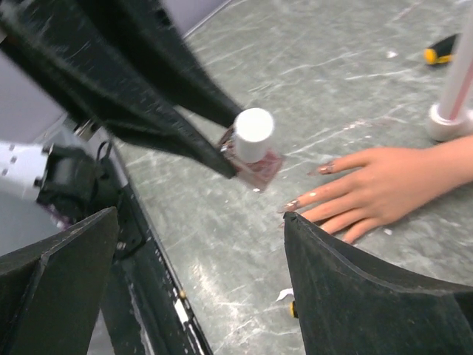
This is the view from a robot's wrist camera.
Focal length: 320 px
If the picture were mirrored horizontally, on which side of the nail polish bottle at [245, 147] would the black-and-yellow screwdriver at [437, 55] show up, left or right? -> left
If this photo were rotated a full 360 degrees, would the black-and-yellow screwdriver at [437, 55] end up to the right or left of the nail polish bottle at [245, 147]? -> right
